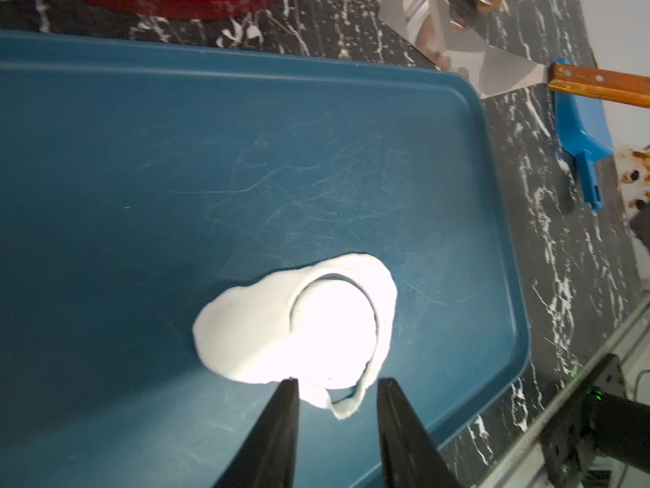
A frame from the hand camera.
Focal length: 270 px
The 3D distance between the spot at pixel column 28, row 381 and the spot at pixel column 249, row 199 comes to 0.117 m.
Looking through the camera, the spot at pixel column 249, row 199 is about 0.161 m away.
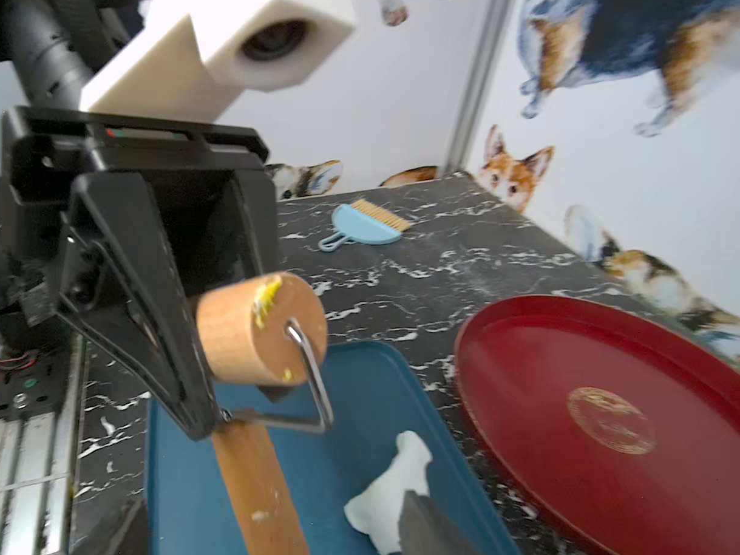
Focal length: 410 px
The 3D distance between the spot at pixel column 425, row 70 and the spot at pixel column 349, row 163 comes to 0.204 m.
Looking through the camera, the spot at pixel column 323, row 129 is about 0.767 m away.
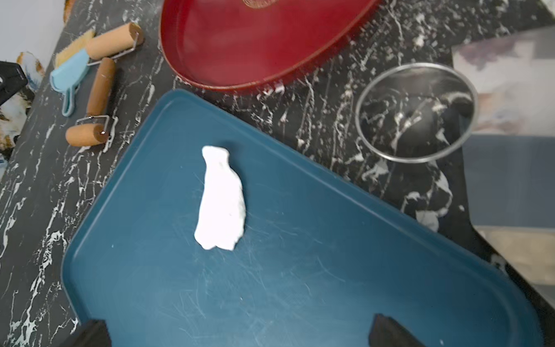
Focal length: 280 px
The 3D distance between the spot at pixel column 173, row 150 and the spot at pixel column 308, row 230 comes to 0.187 m.
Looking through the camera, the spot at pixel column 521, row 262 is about 0.191 m away.
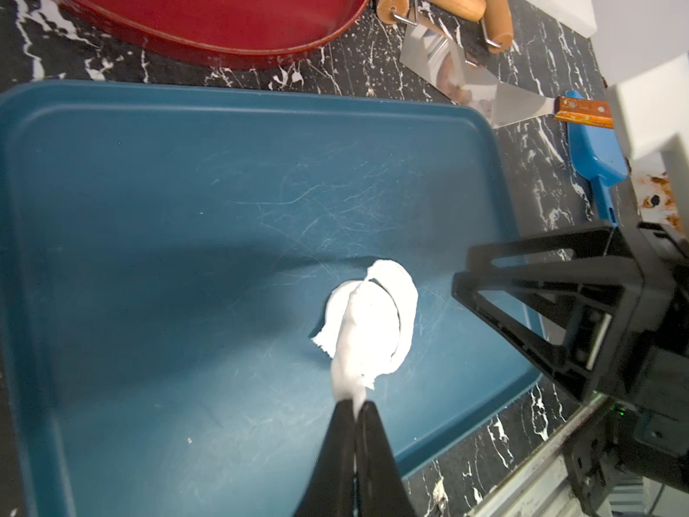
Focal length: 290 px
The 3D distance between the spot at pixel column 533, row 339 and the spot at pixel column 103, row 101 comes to 0.276 m.
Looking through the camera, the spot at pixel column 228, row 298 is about 0.181 m away.
